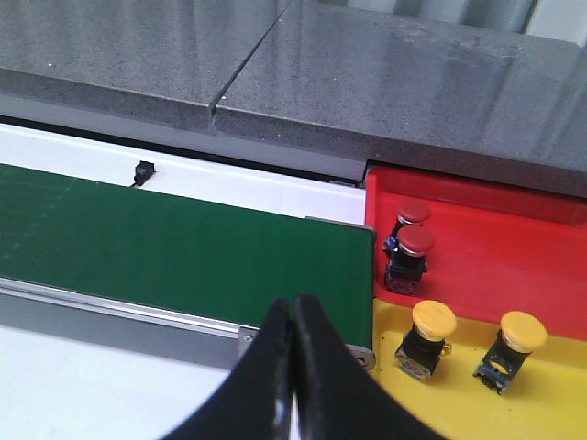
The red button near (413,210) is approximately 3.6 centimeters in width.
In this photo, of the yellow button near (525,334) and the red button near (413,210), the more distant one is the red button.
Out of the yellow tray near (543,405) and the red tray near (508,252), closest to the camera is the yellow tray.
